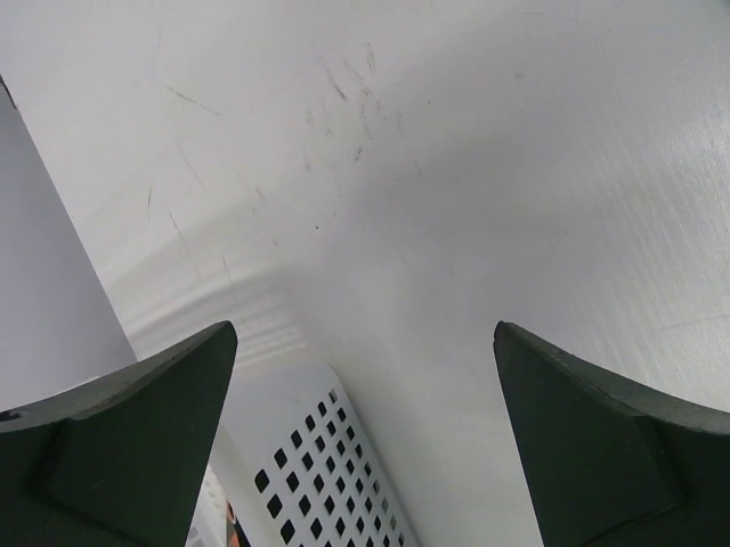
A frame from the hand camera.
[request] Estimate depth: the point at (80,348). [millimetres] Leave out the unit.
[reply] 405
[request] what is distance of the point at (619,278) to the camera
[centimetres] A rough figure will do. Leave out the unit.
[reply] 16
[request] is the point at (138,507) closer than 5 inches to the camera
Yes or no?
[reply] Yes.
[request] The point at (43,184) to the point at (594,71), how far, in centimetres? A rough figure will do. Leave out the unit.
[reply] 43
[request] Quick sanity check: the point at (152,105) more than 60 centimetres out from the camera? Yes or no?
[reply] No.
